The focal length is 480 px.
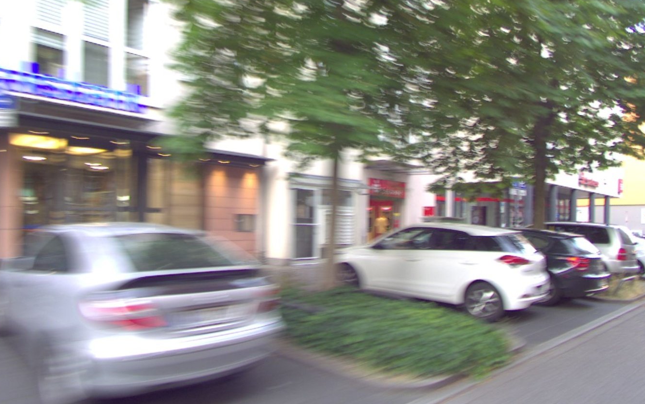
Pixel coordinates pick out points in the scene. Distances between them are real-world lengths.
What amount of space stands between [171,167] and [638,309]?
10601mm

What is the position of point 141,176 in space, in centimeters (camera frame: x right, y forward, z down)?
(-443, 1137, -61)

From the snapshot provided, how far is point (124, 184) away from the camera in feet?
34.7

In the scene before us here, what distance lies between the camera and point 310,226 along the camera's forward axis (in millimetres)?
16482

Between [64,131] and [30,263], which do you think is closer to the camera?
[30,263]

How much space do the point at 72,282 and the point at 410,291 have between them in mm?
6209

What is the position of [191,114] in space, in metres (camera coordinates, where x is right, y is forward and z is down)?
(-1.68, 6.03, -1.07)

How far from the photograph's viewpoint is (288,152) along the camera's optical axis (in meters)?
8.79

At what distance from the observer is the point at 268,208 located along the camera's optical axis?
47.3 ft

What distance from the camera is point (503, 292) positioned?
25.2 ft

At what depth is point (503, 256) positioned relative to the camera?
7807 millimetres

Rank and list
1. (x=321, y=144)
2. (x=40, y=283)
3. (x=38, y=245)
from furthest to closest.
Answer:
(x=321, y=144) → (x=38, y=245) → (x=40, y=283)

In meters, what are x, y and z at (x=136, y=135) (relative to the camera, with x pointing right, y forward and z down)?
(-3.88, 9.72, -1.35)

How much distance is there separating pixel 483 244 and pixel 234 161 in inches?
299

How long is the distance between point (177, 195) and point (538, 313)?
8768 millimetres

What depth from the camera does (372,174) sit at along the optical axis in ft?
60.7

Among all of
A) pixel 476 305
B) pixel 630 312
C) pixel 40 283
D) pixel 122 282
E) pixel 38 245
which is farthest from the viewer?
pixel 630 312

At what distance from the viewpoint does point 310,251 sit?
54.1 feet

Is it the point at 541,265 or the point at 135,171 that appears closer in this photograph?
the point at 541,265

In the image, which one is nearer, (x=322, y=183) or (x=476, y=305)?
(x=476, y=305)

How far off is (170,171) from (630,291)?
10.7 meters

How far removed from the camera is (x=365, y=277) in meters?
9.07

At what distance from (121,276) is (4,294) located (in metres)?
2.89
